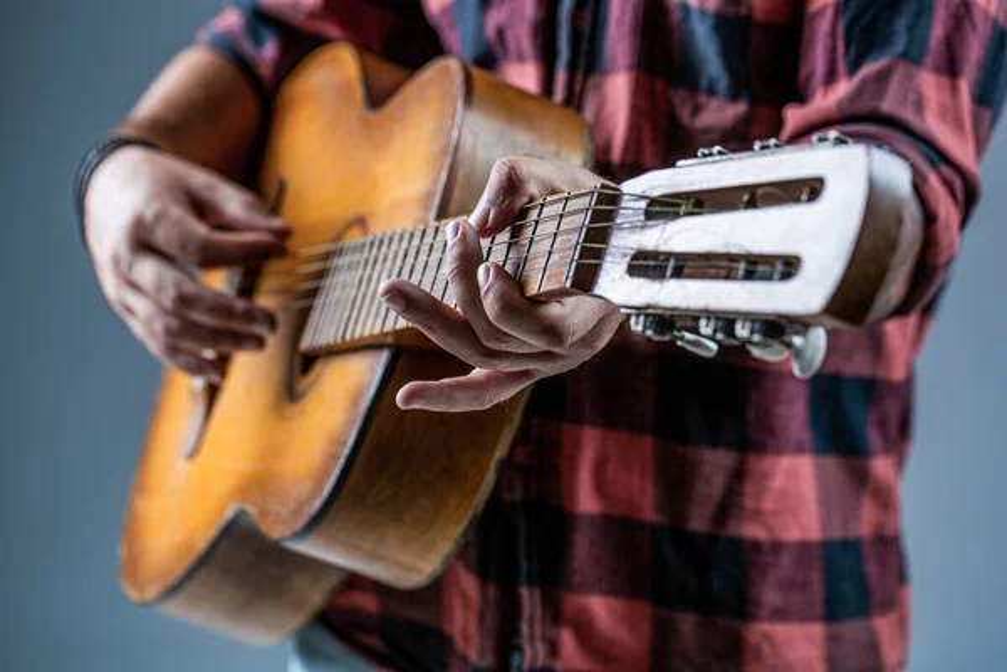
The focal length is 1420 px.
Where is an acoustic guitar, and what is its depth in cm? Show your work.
Position in the image: (341, 353)
Edge pixels: (126, 514), (845, 138)
Apparent span = √((845 − 126)² + (514 − 138)²) = 811 px
Physical span ≈ 50.5 cm
Depth = focal length × physical span / apparent span = 1420 × 50.5 / 811 = 88.4 cm
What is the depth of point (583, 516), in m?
0.990
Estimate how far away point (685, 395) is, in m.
0.958
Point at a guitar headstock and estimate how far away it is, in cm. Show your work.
Position in the image: (764, 246)
Edge pixels: (596, 276), (918, 222)
Apparent span = √((918 − 596)² + (276 − 222)²) = 326 px
Physical span ≈ 13.0 cm
Depth = focal length × physical span / apparent span = 1420 × 13.0 / 326 = 56.6 cm
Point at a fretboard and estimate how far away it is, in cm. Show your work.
Position in the image: (422, 262)
Edge pixels: (311, 306), (610, 219)
Apparent span = √((610 − 311)² + (306 − 219)²) = 311 px
Physical span ≈ 16.4 cm
Depth = focal length × physical span / apparent span = 1420 × 16.4 / 311 = 74.9 cm
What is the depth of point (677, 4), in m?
0.935
